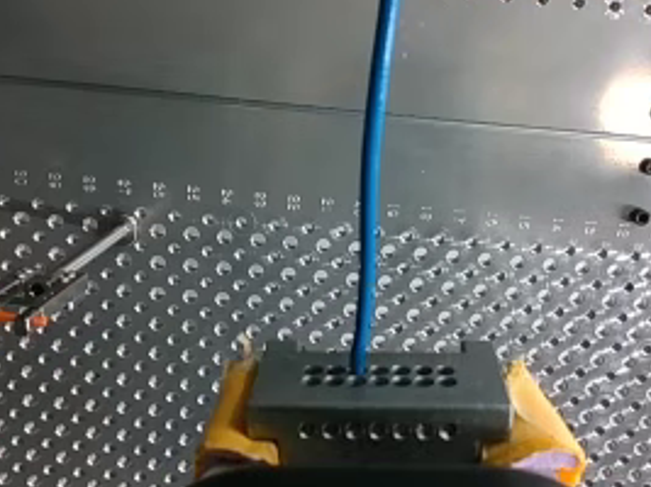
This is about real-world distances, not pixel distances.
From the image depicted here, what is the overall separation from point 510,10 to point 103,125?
0.784ft

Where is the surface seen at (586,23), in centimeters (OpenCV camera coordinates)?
(14.5, -12.2, 40.8)

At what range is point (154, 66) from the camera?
0.426m

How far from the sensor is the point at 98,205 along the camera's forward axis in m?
0.449

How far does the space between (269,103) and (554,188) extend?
17.5 centimetres

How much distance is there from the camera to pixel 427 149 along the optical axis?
0.430 m

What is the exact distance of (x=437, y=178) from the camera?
0.434 m

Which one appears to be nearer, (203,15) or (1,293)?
(1,293)

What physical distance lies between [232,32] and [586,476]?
36.0cm

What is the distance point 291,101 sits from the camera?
1.402ft

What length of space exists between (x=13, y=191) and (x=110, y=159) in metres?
0.062

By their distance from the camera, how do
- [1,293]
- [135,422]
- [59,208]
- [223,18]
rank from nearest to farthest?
[1,293] → [223,18] → [59,208] → [135,422]

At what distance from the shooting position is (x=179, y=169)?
441 millimetres

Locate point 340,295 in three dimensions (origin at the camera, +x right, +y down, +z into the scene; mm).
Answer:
(9, 33, 457)

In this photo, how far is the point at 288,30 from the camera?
0.418 m

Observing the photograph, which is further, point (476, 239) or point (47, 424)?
point (47, 424)

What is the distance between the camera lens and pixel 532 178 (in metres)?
0.431
